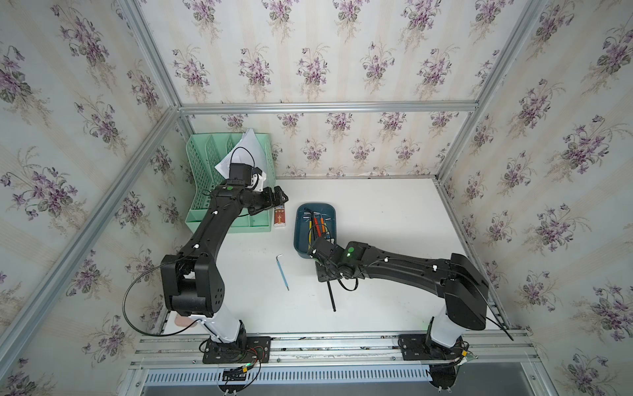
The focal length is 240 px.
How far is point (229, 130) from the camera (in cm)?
106.5
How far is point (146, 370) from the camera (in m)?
0.717
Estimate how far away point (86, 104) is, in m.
0.603
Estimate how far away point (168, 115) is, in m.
0.893
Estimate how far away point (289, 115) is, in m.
1.029
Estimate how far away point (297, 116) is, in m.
1.035
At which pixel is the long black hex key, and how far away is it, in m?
(313, 232), 1.014 m
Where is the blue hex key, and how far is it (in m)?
(280, 268), 0.924 m
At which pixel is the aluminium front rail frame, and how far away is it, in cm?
(381, 350), 75.6 cm
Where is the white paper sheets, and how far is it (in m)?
(249, 150), 0.761 m
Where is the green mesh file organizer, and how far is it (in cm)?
(204, 150), 97.5 cm
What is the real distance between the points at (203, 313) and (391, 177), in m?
1.054
